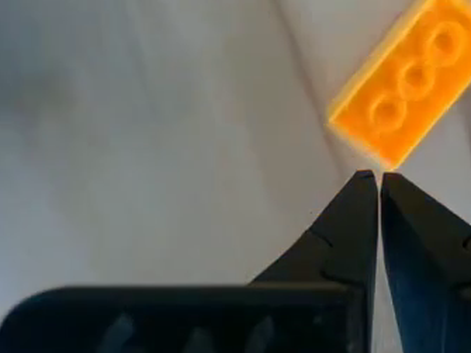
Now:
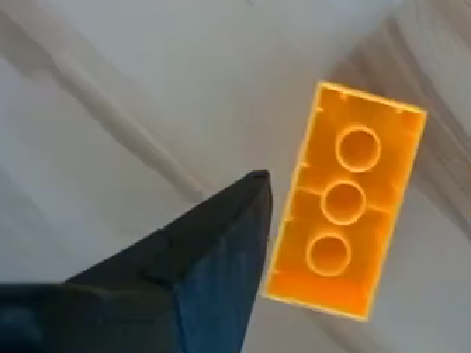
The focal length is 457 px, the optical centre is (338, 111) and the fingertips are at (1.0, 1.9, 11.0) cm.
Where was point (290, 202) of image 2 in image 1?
[378, 64]
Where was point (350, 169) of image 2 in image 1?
[430, 60]
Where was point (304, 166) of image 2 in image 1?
[401, 42]
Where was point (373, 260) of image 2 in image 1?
[415, 134]
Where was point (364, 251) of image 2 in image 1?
[412, 124]
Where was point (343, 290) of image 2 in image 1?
[385, 143]
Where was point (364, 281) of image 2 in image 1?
[402, 144]
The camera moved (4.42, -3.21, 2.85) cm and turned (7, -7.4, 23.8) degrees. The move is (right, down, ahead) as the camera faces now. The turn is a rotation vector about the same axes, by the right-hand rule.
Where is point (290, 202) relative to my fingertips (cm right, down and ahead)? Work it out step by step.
In image 1: (378, 64)
Lens distortion: small
Corrected for the turn = (378, 64) rotated by (-7, 7.4, -23.8) degrees = (425, 94)
Shift in x = 425 - 290 = 135 px
Pixels from centre = 425 - 338 = 87 px
Depth = (focal length × move right - pixels from centre × move ahead) / shift = (457 × 4.42 - 87 × 2.85) / 135 = (2019.94 - 247.95) / 135 = 1771.99 / 135 = 13.1 cm
Right of the camera = (x - centre x) × depth / focal length = (290 - 338) × 13.1 / 457 = -1.4 cm
Down from the camera = (y - centre y) × depth / focal length = (202 - 111) × 13.1 / 457 = 2.6 cm
From the fingertips = (right, down, depth) - fingertips = (-1.4, 2.6, 13.1) - (1.0, 1.9, 11.0) = (-2.4, 0.7, 2.1) cm
If I closed now, would that point be between the fingertips? no
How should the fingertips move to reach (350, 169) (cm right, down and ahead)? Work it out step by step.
In image 1: (430, 60)
Lens distortion: small
Corrected for the turn = (430, 60) rotated by (-7, 7.4, -23.8) degrees = (472, 68)
Shift in x = 472 - 350 = 122 px
Pixels from centre = 472 - 338 = 134 px
Depth = (focal length × move right - pixels from centre × move ahead) / shift = (457 × 4.42 - 134 × 2.85) / 122 = (2019.94 - 381.9) / 122 = 1638.04 / 122 = 13.4 cm
Right of the camera = (x - centre x) × depth / focal length = (350 - 338) × 13.4 / 457 = 0.4 cm
Down from the camera = (y - centre y) × depth / focal length = (169 - 111) × 13.4 / 457 = 1.7 cm
From the fingertips = (right, down, depth) - fingertips = (0.4, 1.7, 13.4) - (1.0, 1.9, 11.0) = (-0.6, -0.2, 2.4) cm
If I closed now, would that point be between the fingertips? no
